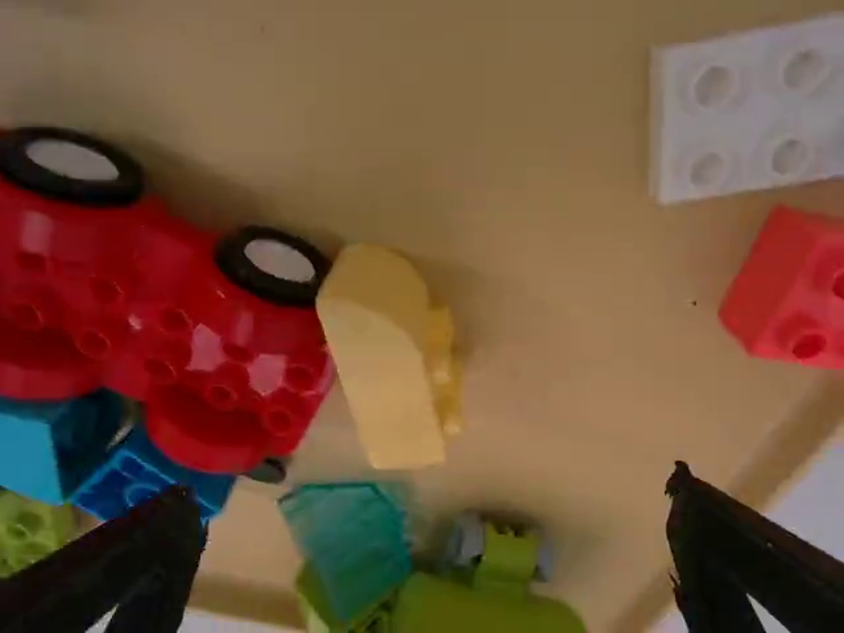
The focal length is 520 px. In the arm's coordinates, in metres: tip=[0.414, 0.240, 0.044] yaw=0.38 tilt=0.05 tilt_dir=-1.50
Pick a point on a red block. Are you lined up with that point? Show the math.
Red block: pixel (793, 289)
Spot straight below the gripper: (437, 408)
Offset right in the image ≈ 0.080 m
Offset up in the image ≈ 0.026 m
Image right, in the arm's axes = (cos(yaw), sin(yaw)) = (cos(0.38), sin(0.38)) = (0.929, 0.371)
Image up, in the arm's axes = (-sin(yaw), cos(yaw)) = (-0.371, 0.929)
Move = offset right × image right + offset up × image up = 0.080 × (0.929, 0.371) + 0.026 × (-0.371, 0.929) = (0.065, 0.054) m
Goal = tip + move = (0.414, 0.240) + (0.065, 0.054) = (0.479, 0.294) m
Length of the move = √(0.065² + 0.054²) = 0.085 m
Lined up (within 0.02 m)? 0.085 ≥ 0.02, so no
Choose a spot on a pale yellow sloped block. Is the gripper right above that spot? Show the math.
Pale yellow sloped block: pixel (383, 363)
Spot straight below the gripper: (437, 408)
Offset right in the image ≈ -0.012 m
Offset up in the image ≈ 0.012 m
Image right, in the arm's axes = (cos(yaw), sin(yaw)) = (cos(0.38), sin(0.38)) = (0.929, 0.371)
Image up, in the arm's axes = (-sin(yaw), cos(yaw)) = (-0.371, 0.929)
Move = offset right × image right + offset up × image up = -0.012 × (0.929, 0.371) + 0.012 × (-0.371, 0.929) = (-0.016, 0.007) m
Goal = tip + move = (0.414, 0.240) + (-0.016, 0.007) = (0.398, 0.247) m
Length of the move = √((-0.016)² + 0.007²) = 0.017 m
Lined up (within 0.02 m)? 0.017 < 0.02, so yes
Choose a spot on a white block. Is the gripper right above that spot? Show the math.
White block: pixel (751, 106)
Spot straight below the gripper: (437, 408)
Offset right in the image ≈ 0.066 m
Offset up in the image ≈ 0.064 m
Image right, in the arm's axes = (cos(yaw), sin(yaw)) = (cos(0.38), sin(0.38)) = (0.929, 0.371)
Image up, in the arm's axes = (-sin(yaw), cos(yaw)) = (-0.371, 0.929)
Move = offset right × image right + offset up × image up = 0.066 × (0.929, 0.371) + 0.064 × (-0.371, 0.929) = (0.038, 0.084) m
Goal = tip + move = (0.414, 0.240) + (0.038, 0.084) = (0.452, 0.324) m
Length of the move = √(0.038² + 0.084²) = 0.092 m
Lined up (within 0.02 m)? 0.092 ≥ 0.02, so no
